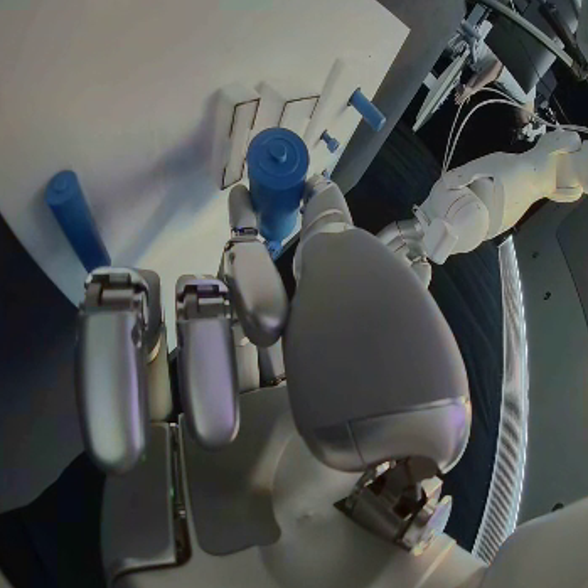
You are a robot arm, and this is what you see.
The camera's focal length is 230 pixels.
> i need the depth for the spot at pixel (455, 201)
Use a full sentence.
In camera coordinates, the spot at pixel (455, 201) has a depth of 28.2 cm.
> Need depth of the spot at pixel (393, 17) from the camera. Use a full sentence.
Seen from the camera, the spot at pixel (393, 17) lies at a depth of 14.5 cm.
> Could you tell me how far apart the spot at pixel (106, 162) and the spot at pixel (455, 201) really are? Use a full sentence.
Measured point to point, the spot at pixel (106, 162) and the spot at pixel (455, 201) are 39.6 cm apart.
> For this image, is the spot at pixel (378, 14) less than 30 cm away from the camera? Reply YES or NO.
YES
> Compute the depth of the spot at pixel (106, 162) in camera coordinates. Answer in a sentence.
The distance between the camera and the spot at pixel (106, 162) comes out to 7.2 cm.
